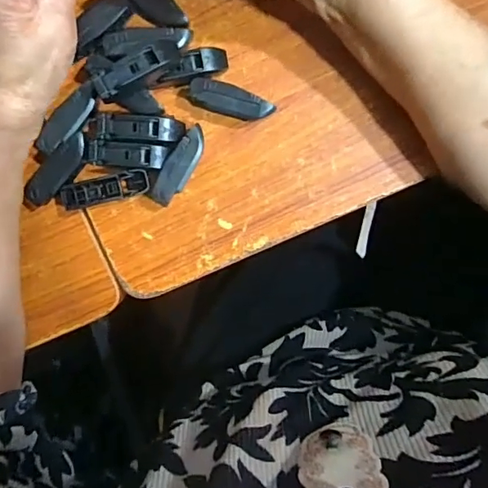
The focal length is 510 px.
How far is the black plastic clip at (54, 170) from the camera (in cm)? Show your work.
Opposite edges: (25, 200), (84, 142)
Real size ≈ 5.3 cm
Apparent size = √((84 - 25)² + (200 - 142)²) = 83 px
Distance = focal length · real size / apparent size = 510 · 5.3 / 83 = 32.6 cm
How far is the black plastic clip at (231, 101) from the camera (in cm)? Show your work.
Opposite edges: (187, 87), (273, 112)
Real size ≈ 5.7 cm
Apparent size = √((273 - 187)² + (112 - 87)²) = 90 px
Distance = focal length · real size / apparent size = 510 · 5.7 / 90 = 32.3 cm
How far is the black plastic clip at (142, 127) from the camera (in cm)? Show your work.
Opposite edges: (89, 124), (185, 131)
Real size ≈ 6.2 cm
Apparent size = √((185 - 89)² + (131 - 124)²) = 96 px
Distance = focal length · real size / apparent size = 510 · 6.2 / 96 = 32.9 cm
